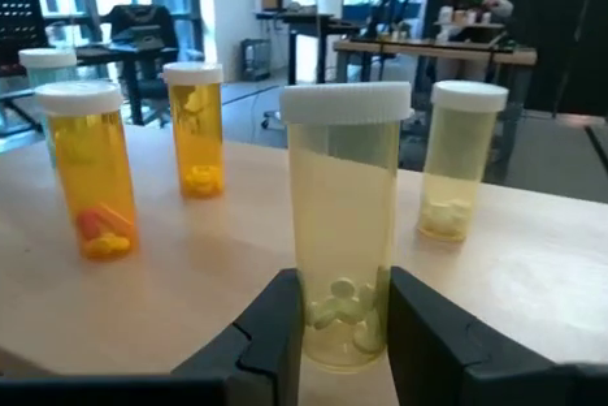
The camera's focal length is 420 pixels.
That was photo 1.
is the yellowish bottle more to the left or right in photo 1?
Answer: left
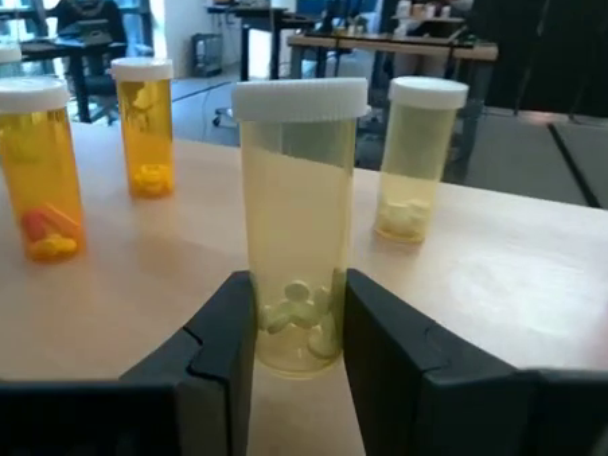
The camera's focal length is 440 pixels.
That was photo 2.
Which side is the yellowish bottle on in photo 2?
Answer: left
